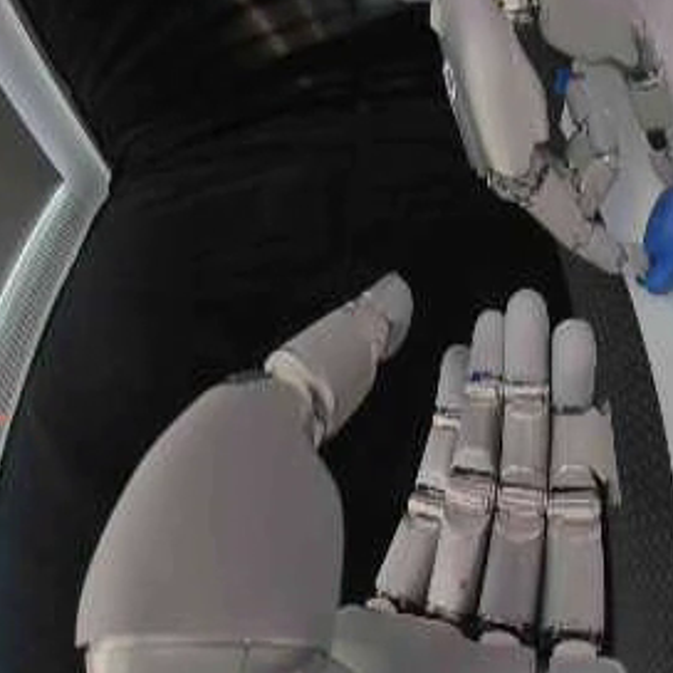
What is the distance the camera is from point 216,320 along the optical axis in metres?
0.869

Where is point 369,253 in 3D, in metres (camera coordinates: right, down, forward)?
(0.083, -0.170, 0.862)

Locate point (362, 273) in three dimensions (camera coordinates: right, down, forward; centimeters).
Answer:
(6.3, -12.4, 83.2)

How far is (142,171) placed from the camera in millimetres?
1499

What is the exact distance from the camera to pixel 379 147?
1118mm

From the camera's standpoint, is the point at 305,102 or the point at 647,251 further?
the point at 305,102

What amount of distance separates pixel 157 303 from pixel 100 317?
10.16 inches

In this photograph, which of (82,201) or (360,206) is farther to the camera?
(82,201)

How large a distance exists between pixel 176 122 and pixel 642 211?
1.714 metres

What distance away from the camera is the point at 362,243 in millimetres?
887

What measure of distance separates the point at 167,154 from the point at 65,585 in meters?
1.514

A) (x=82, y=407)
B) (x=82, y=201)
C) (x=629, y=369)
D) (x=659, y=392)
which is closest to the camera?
(x=659, y=392)

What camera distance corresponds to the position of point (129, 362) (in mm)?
868

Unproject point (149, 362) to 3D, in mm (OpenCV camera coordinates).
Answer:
(-506, 40, 849)

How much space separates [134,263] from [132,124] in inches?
26.44

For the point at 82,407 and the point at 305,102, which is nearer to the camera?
the point at 82,407

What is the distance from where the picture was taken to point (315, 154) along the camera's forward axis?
1.176 meters

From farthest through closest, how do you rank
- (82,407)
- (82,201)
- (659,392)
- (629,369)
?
1. (82,201)
2. (82,407)
3. (629,369)
4. (659,392)

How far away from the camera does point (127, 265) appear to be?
3.654ft

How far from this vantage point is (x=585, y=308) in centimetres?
30.9

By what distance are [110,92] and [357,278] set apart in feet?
4.253

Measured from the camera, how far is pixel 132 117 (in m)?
1.315

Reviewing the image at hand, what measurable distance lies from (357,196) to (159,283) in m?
0.645
